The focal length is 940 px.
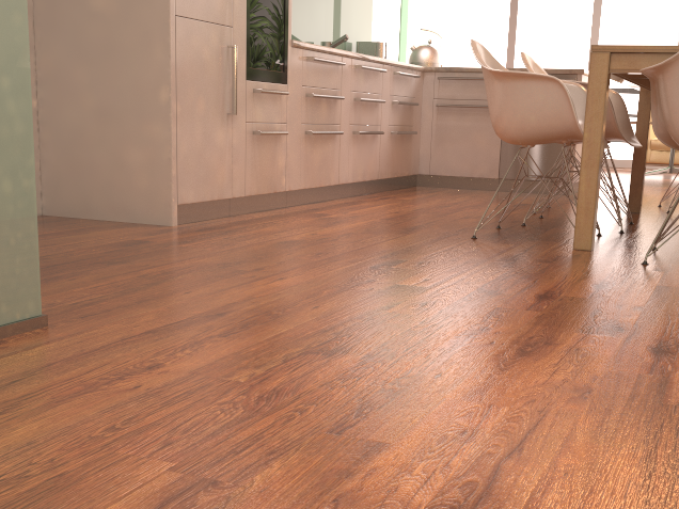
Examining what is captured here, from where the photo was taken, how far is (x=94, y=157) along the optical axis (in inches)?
173

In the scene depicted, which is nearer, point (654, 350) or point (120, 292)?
point (654, 350)

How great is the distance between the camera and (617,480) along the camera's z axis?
1.33 meters

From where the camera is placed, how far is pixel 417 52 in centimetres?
755

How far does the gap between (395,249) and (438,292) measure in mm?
955

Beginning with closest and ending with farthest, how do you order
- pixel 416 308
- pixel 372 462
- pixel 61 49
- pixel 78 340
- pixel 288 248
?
1. pixel 372 462
2. pixel 78 340
3. pixel 416 308
4. pixel 288 248
5. pixel 61 49

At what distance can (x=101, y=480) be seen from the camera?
4.19 feet

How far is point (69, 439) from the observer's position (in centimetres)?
144

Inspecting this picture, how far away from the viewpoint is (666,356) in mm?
2097

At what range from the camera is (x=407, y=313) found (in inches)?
98.3

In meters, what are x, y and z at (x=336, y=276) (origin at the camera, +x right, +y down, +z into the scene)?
(-0.01, 0.07, 3.04)

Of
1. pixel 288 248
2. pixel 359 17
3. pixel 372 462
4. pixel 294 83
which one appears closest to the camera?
pixel 372 462

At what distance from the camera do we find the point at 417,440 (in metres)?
1.48

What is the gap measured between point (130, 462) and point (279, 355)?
26.7 inches

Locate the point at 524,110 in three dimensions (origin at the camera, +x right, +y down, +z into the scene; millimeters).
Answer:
(783, -603, 4053)

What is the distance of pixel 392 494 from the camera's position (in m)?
1.26

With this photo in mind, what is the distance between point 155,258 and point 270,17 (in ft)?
6.91

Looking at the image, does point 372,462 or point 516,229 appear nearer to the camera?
point 372,462

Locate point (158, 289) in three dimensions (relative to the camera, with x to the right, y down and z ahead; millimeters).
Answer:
(-520, 103, 2719)

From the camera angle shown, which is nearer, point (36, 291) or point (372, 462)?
point (372, 462)

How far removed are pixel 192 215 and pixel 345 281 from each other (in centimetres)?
166

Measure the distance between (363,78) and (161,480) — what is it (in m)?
5.17

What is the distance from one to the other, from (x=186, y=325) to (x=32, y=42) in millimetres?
2640
